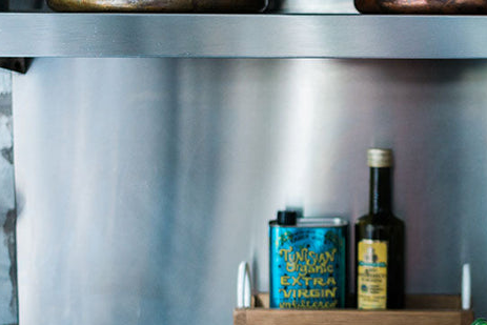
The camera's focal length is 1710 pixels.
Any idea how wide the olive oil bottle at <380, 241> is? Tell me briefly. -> roughly 0.2 feet
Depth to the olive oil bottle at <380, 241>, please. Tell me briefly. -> Looks like 6.8 feet.
